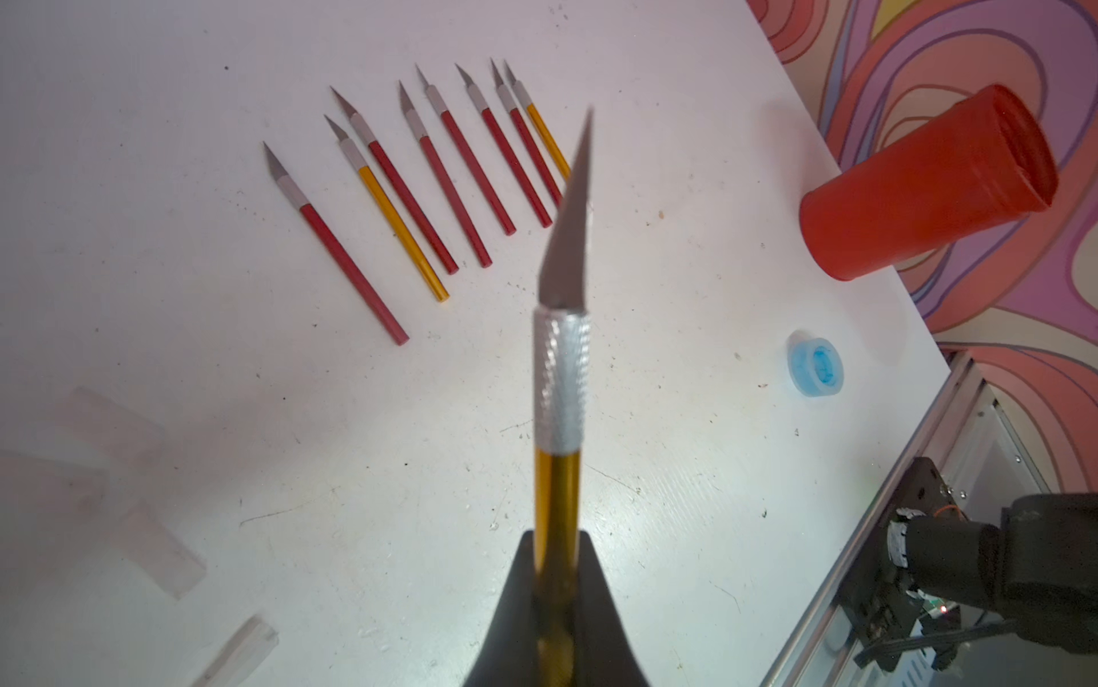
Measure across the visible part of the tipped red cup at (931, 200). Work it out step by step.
Actual size ≈ 9.8 cm
Endpoints: (897, 140), (954, 241)
Size in the image = √((954 - 897)² + (241 - 140)²) = 116 px
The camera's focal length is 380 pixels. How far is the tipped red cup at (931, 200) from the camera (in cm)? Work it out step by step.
Distance = focal length × actual size / size in the image = 380 × 9.8 / 116 = 32.1 cm
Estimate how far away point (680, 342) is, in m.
0.317
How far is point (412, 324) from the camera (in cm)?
23.8
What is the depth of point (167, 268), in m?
0.198
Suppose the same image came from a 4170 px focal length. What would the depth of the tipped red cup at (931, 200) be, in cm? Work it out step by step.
Distance = focal length × actual size / size in the image = 4170 × 9.8 / 116 = 352.3 cm
